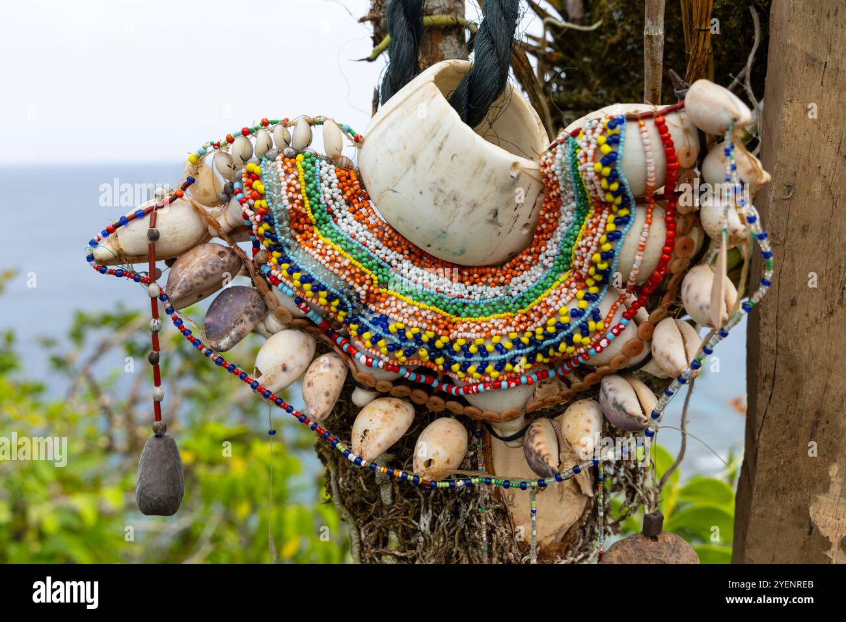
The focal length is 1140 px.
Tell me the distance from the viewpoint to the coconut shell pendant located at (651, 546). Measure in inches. 20.9 in.
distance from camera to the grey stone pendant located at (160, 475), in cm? 53.4 cm.
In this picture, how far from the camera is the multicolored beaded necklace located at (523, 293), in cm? 52.2 cm.
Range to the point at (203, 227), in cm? 54.4 cm.
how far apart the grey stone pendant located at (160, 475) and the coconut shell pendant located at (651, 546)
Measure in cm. 23.2 cm.
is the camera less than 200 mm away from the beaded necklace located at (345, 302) No.
